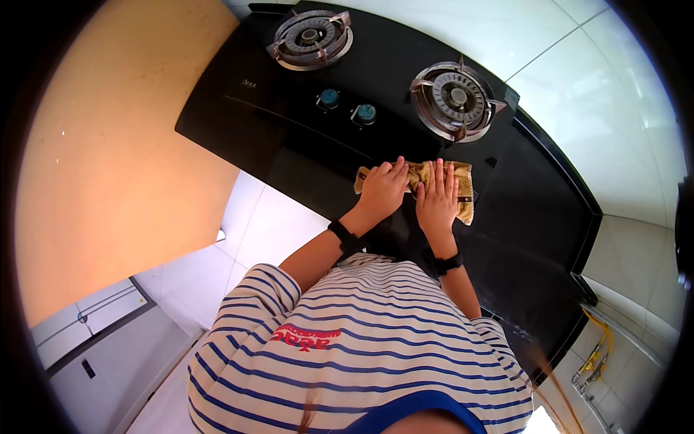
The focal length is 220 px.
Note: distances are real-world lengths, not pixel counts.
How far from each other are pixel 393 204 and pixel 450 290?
20.8 cm

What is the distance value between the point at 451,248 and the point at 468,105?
1.140 ft

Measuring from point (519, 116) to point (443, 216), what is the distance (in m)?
0.46

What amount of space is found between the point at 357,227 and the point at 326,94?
11.57 inches

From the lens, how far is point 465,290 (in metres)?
0.40

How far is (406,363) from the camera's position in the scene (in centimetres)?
17.1

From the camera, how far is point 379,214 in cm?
41.8

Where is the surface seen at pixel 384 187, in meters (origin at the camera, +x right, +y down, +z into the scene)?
(0.057, -0.084, 0.407)

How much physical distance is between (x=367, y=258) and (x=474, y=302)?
0.919 feet

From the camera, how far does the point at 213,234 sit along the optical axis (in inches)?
51.38

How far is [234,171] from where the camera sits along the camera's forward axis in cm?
111.8

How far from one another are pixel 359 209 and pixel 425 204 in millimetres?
143

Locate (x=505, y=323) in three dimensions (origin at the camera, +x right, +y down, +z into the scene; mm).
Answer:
(530, 316, 600)

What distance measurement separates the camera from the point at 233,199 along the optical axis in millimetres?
1335

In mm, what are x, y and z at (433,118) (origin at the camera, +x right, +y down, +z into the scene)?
(178, -257, 430)

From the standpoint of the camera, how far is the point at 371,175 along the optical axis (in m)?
0.43

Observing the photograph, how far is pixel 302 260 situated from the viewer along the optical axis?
0.38 m

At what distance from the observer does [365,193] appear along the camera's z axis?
42.6cm
